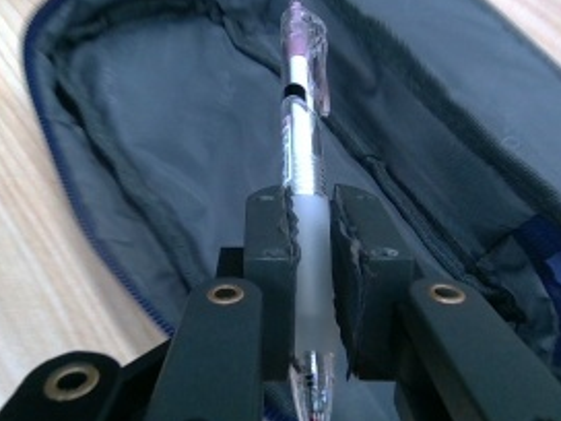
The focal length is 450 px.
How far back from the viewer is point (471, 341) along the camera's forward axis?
62 mm

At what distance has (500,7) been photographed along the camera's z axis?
0.801ft

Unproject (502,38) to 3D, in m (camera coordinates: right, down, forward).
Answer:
(0.101, -0.079, 0.204)

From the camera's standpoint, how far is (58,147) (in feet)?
0.489

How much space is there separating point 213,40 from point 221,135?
0.054 metres

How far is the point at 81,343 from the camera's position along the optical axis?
0.537ft

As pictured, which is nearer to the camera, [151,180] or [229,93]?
[151,180]

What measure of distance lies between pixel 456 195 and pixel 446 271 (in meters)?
0.030

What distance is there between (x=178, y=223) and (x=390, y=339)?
105mm

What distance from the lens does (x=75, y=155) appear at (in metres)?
0.155

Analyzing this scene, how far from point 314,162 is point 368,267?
0.040 m

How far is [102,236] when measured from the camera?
138 millimetres

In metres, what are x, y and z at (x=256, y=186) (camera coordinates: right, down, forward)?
(-0.010, -0.010, 0.185)

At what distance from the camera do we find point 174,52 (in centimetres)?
20.7

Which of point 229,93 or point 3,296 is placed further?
point 229,93

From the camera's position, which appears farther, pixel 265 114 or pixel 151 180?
pixel 265 114

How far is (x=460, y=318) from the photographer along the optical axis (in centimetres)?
6.7
